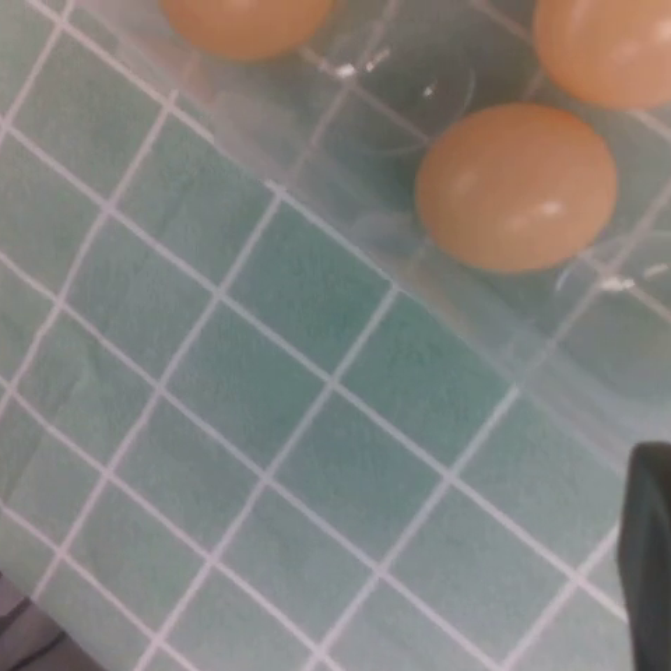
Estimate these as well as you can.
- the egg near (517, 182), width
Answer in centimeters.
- 5.2 centimeters
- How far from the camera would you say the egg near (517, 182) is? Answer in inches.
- 8.4 inches
